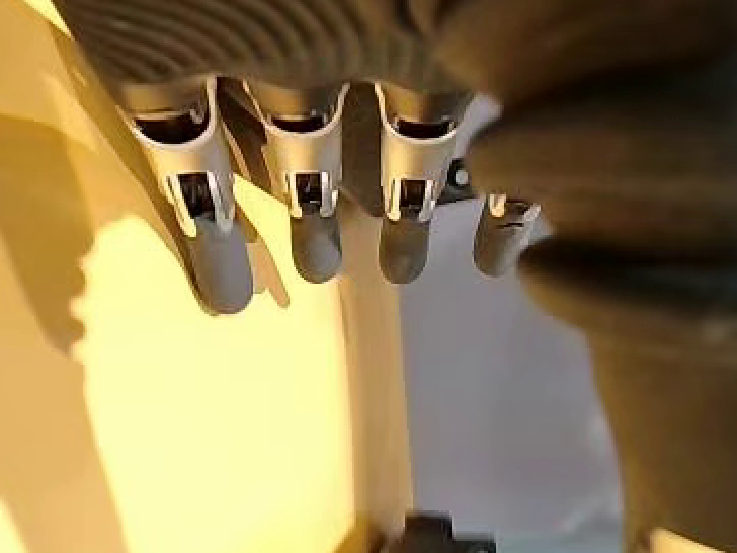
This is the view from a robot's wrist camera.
(1) For this image, determine the depth of the spot at pixel (207, 379).
Solution: 15.9 centimeters
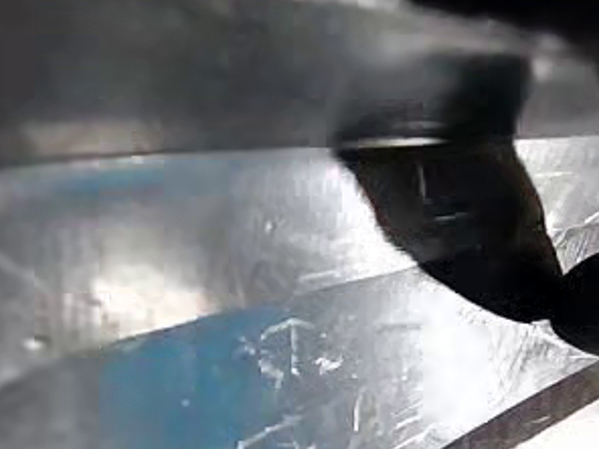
(2) For this image, determine the depth of the spot at pixel (357, 350).
Solution: 8.2 centimeters
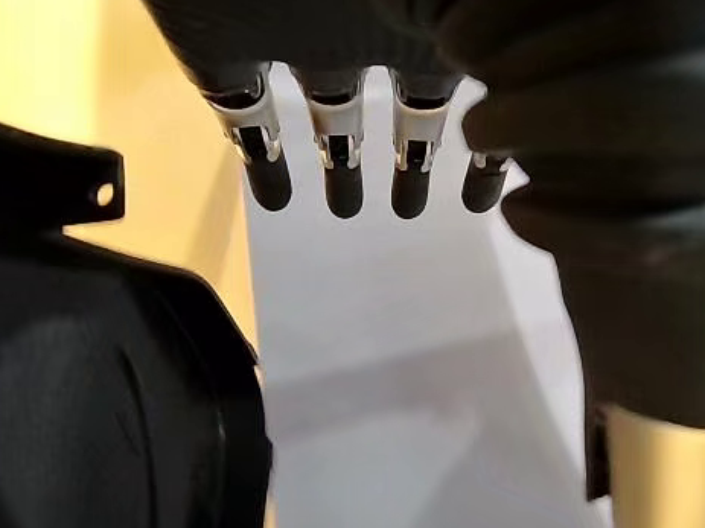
(3) For this image, determine the depth of the spot at pixel (335, 280).
Solution: 64.9 centimeters
